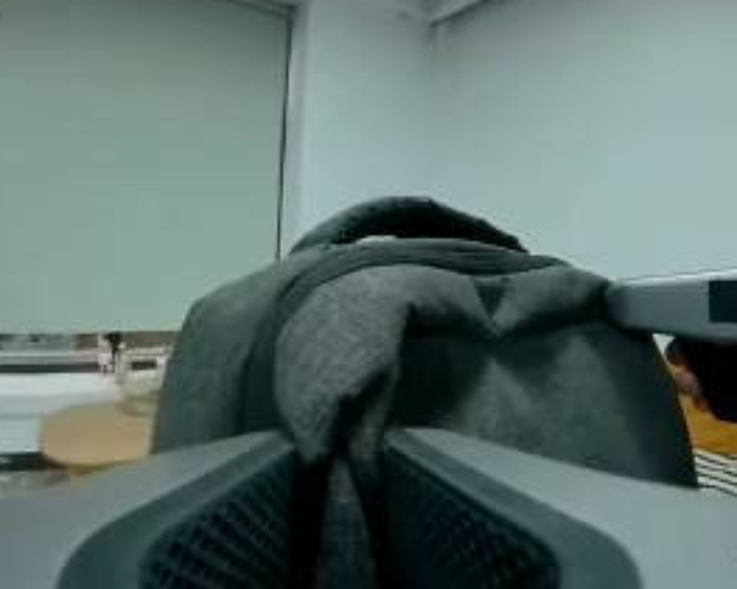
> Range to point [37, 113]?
Close to 2061 mm.
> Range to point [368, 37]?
Close to 3016 mm.
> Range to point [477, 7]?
Close to 3058 mm.
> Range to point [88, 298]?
Close to 2411 mm.
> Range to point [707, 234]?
Close to 1957 mm.
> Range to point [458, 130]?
Close to 3349 mm.
